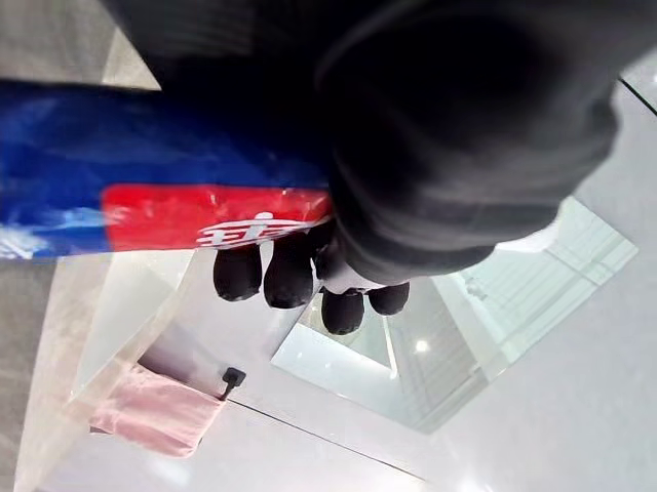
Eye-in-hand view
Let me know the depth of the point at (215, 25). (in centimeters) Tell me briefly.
About 6.3 cm.
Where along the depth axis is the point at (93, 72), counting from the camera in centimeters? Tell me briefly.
It's about 16.7 cm away.
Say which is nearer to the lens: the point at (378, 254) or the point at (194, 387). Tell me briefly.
That's the point at (378, 254).
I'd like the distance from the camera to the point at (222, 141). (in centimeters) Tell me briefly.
It's about 7.8 cm away.
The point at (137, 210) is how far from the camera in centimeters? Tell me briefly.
I'd say 6.5 cm.
